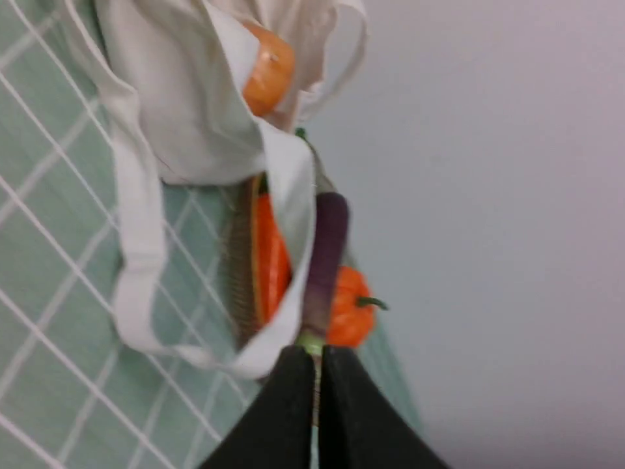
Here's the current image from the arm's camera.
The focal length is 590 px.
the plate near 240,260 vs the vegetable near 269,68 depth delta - 75 millimeters
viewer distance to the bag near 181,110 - 319 millimeters
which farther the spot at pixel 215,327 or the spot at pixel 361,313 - the spot at pixel 361,313
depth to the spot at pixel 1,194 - 248 millimeters
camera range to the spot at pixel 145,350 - 290 millimeters
